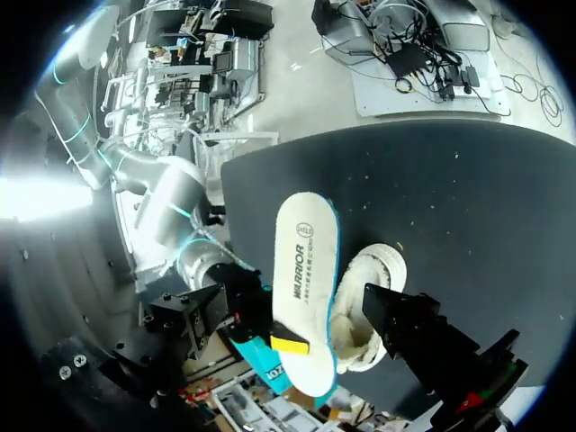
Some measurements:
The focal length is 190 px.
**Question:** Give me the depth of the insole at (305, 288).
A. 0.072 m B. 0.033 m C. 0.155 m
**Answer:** C. 0.155 m

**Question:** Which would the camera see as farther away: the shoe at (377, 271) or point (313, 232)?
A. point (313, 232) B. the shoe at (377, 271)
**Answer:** B. the shoe at (377, 271)

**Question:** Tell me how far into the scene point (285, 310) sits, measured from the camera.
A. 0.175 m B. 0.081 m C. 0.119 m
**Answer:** A. 0.175 m

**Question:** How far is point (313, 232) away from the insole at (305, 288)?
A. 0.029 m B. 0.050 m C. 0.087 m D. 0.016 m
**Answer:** B. 0.050 m

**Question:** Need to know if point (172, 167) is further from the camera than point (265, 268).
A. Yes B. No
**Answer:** B. No

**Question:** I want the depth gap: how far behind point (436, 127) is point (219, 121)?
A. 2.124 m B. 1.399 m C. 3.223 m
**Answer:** A. 2.124 m

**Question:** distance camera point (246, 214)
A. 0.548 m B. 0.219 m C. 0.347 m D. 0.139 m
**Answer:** A. 0.548 m

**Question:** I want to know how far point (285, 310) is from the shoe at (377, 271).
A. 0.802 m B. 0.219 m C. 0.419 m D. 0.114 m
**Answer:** D. 0.114 m

